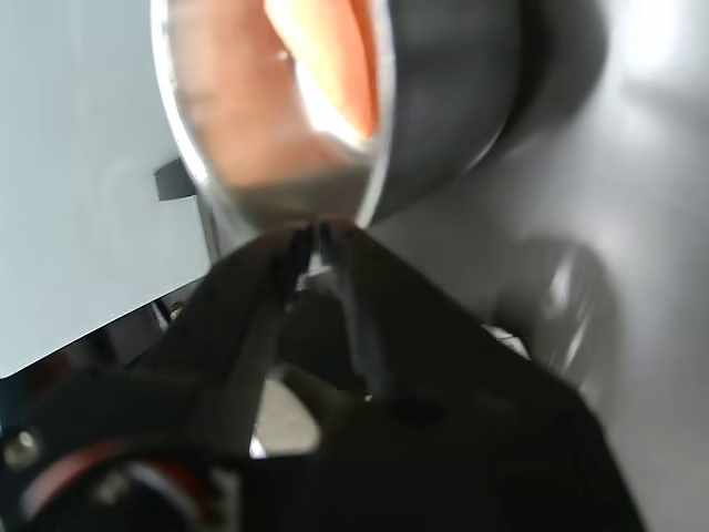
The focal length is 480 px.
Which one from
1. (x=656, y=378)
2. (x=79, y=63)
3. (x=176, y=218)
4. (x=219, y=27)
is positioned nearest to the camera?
(x=656, y=378)

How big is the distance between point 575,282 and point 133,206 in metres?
0.493

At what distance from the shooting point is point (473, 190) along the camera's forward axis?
253 mm

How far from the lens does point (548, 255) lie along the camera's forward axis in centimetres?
22.7

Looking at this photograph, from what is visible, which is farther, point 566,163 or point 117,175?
point 117,175

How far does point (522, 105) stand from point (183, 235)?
19.10 inches

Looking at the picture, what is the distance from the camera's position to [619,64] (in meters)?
0.151

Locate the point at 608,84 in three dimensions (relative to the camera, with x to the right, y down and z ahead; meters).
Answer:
(0.111, -0.077, 0.161)

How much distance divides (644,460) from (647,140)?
0.597ft

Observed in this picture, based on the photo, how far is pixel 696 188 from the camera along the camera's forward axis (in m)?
0.145

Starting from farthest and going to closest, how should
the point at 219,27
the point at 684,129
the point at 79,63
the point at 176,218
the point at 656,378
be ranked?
the point at 176,218, the point at 79,63, the point at 219,27, the point at 656,378, the point at 684,129

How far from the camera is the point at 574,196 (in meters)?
0.201

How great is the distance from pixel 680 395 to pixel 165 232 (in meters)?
0.568

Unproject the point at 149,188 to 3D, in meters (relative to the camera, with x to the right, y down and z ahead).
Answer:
(-0.234, -0.097, 0.534)

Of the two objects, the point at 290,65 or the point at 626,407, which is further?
the point at 290,65

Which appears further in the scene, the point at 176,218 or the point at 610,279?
the point at 176,218

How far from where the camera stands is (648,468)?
8.24 inches

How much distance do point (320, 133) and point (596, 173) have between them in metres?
0.183

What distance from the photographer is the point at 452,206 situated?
27.1cm

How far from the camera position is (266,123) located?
0.304 m

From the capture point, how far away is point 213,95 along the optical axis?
0.951ft

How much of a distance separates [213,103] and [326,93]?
0.075 metres

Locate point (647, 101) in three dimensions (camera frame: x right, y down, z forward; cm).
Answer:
(12.3, -6.8, 14.8)
